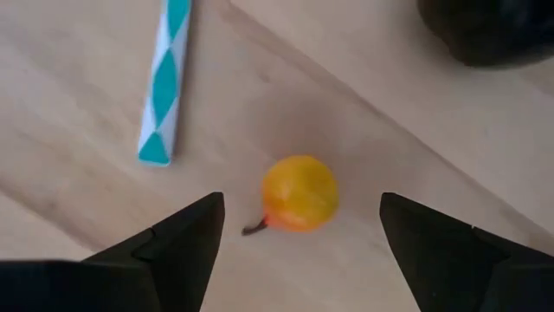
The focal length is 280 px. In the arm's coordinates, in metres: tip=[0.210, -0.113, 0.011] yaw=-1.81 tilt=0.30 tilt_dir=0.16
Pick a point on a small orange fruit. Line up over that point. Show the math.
Small orange fruit: pixel (299, 192)
Going straight down, the gripper lands at: (305, 207)
Gap right in the image ≈ -0.002 m
Gap up in the image ≈ 0.007 m
Image right, in the arm's axes = (cos(yaw), sin(yaw)) = (cos(-1.81), sin(-1.81)) = (-0.237, -0.972)
Image up, in the arm's axes = (-sin(yaw), cos(yaw)) = (0.972, -0.237)
Move = gap right * image right + gap up * image up = -0.002 * (-0.237, -0.972) + 0.007 * (0.972, -0.237) = (0.007, 0.000) m
Target = tip + move = (0.210, -0.113) + (0.007, 0.000) = (0.217, -0.113) m
Distance to move = sqrt(0.007^2 + 0.000^2) = 0.007 m
Lined up before the move (within 0.02 m)? 0.007 < 0.02, so yes
